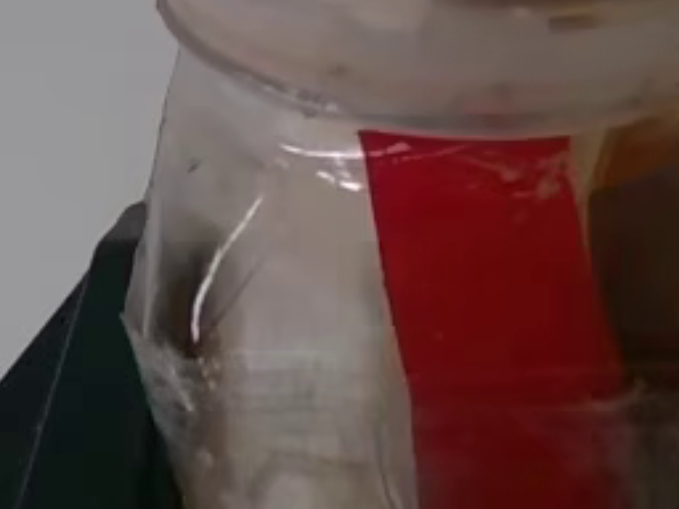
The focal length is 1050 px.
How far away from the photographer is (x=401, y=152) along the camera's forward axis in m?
0.064

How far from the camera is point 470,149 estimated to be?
0.064m

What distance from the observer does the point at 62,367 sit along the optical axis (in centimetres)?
7.1

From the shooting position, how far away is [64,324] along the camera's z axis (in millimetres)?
73

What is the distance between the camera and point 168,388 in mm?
67

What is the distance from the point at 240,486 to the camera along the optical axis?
0.066 meters

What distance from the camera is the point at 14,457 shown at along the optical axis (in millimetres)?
67
